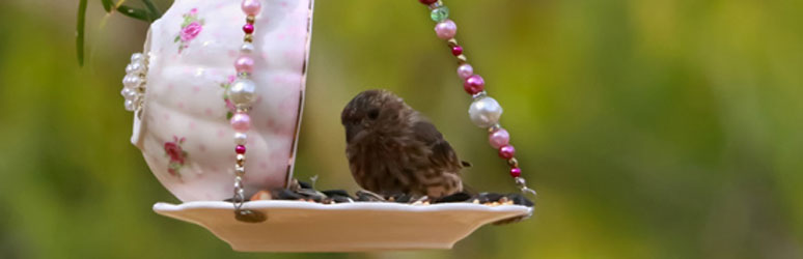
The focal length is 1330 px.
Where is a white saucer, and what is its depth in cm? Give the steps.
Position in the image: (340, 225)
Endpoints: (157, 212), (530, 212)
Span in pixels = 530 - 157 = 373 px
True span: about 14.4 cm
Depth = focal length * true span / span in pixels = 1330 * 14.4 / 373 = 51.3 cm
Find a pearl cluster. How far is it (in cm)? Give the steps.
Position in the image: (135, 82)
Endpoints: (131, 111), (138, 53)
Span in pixels = sqrt((138 - 131)^2 + (111 - 53)^2) = 58 px
True span: about 2.4 cm
Depth = focal length * true span / span in pixels = 1330 * 2.4 / 58 = 55.0 cm
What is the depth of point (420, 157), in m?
0.62
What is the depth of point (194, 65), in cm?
52.5
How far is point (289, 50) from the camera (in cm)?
52.1
